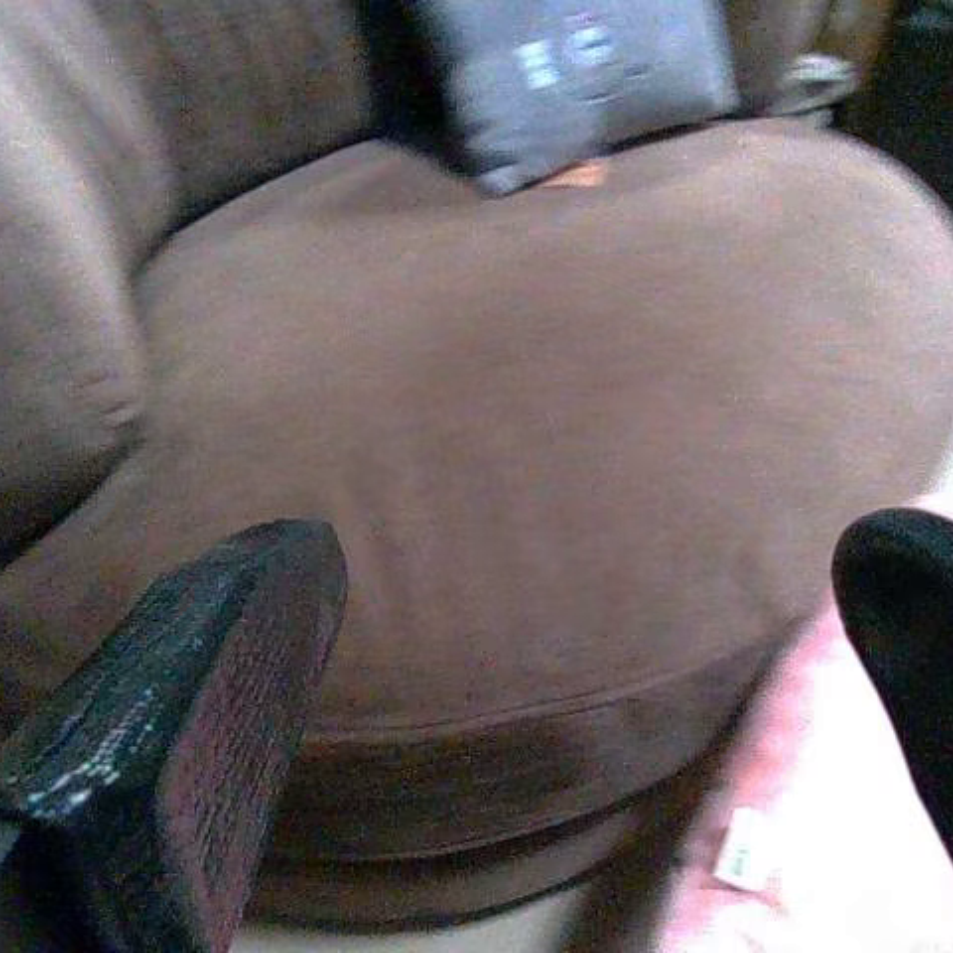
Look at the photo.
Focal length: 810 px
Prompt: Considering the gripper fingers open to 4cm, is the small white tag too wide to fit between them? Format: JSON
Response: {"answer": false}

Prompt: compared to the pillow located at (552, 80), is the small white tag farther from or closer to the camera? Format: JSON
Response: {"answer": "closer"}

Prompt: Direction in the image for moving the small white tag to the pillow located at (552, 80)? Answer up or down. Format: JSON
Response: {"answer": "up"}

